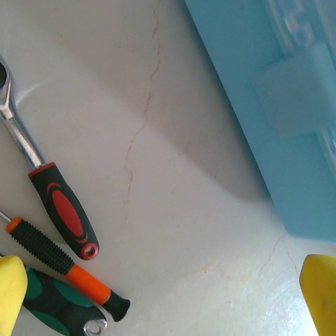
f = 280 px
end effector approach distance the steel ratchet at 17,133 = 9.2 cm
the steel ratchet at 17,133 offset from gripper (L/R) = left: 8.9 cm
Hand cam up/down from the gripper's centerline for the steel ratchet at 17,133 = up
